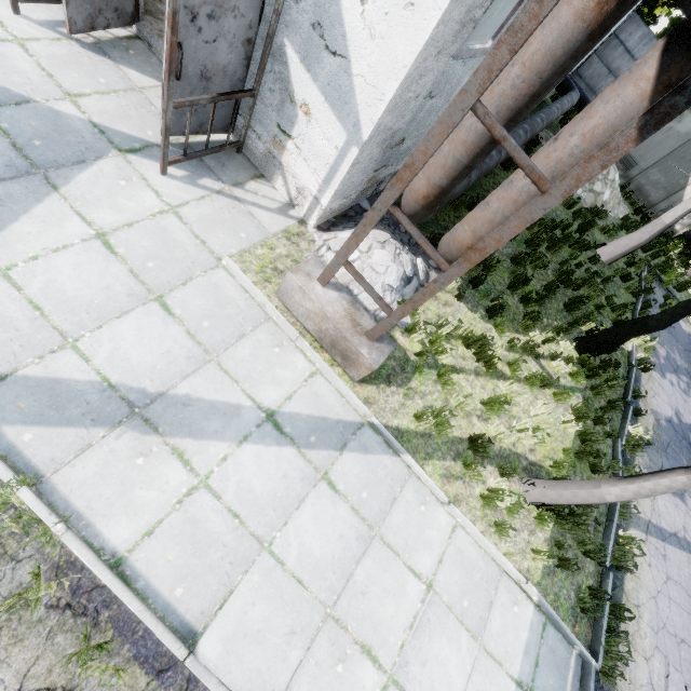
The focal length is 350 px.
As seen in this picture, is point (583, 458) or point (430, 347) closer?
point (430, 347)

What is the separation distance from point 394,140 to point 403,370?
11.9ft

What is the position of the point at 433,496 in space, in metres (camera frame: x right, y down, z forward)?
(1.27, 2.18, 5.00)

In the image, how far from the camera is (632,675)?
547 cm

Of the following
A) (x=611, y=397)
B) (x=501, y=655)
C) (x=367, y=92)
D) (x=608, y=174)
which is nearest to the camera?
(x=367, y=92)

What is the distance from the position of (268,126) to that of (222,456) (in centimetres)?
479

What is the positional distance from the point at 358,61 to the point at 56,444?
204 inches

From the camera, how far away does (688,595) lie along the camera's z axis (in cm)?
697

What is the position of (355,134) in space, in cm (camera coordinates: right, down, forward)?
(13, -278, 455)

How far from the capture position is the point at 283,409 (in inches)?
174

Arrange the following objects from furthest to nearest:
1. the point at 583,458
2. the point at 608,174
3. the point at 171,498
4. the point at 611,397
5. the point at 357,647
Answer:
1. the point at 608,174
2. the point at 611,397
3. the point at 583,458
4. the point at 357,647
5. the point at 171,498

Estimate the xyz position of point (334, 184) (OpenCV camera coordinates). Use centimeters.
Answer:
(-17, -241, 517)

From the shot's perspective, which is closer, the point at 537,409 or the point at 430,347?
the point at 430,347

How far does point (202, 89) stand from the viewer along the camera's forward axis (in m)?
4.78

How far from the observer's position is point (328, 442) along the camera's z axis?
14.9ft

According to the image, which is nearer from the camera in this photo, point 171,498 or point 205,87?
point 171,498

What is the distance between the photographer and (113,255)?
416 cm

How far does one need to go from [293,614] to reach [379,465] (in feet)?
6.33

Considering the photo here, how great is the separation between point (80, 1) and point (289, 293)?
4.97m

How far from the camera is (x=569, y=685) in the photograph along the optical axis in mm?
4863

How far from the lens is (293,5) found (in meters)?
4.11

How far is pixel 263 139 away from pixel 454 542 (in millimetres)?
6674

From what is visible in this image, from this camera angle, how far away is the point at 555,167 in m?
3.88
